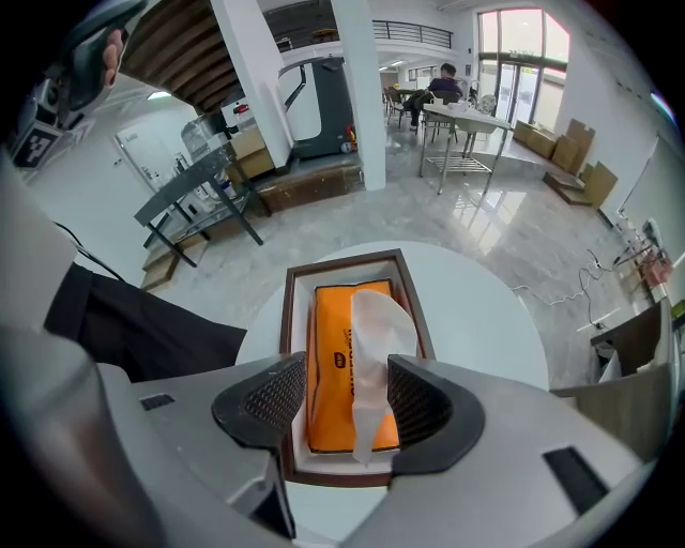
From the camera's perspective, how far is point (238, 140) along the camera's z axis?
1.10 metres

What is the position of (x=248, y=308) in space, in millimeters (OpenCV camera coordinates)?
(-687, 230, 1075)

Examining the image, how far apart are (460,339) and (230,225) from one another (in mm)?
2254

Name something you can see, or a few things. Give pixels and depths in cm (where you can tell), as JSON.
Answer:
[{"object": "round white table", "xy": [486, 309], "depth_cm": 19.3}, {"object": "white tissue", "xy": [376, 320]}, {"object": "dark brown wooden holder", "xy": [347, 262], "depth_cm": 16.7}, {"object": "orange tissue pack", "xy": [329, 369], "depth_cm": 12.1}]

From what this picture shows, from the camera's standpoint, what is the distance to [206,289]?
1.26m

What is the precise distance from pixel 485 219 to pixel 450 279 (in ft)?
4.88

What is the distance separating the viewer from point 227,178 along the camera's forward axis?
1415mm

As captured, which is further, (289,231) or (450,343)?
(289,231)

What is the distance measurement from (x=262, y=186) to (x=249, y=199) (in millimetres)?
265

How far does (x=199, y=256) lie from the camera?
1.55 m

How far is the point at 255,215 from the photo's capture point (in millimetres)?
1637

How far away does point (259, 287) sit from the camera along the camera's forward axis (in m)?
1.15

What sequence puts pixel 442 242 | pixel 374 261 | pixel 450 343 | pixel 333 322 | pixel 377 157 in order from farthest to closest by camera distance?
pixel 377 157 > pixel 442 242 > pixel 450 343 > pixel 374 261 > pixel 333 322

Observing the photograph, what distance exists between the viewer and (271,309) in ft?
0.85

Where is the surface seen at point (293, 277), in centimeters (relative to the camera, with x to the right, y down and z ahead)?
(-5.3, 0.0, 17.1)

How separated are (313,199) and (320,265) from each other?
1.63m

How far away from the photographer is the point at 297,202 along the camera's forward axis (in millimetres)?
1571

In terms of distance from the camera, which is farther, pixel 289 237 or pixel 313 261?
pixel 289 237
